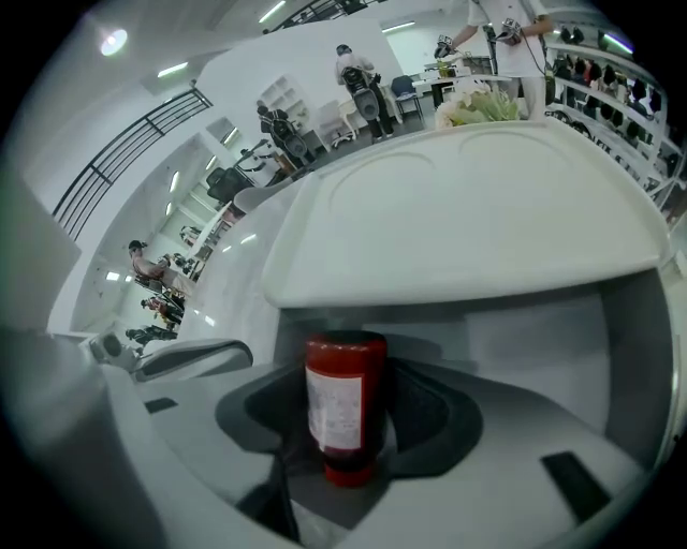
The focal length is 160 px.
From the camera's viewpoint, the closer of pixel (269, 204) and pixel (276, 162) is pixel (269, 204).
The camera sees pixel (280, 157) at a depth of 3.07 m.
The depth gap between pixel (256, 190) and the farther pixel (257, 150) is 2.05 m.
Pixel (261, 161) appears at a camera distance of 2.92 m.
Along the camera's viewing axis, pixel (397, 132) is 2.00 m out.
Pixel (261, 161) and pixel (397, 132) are 2.91 m apart.
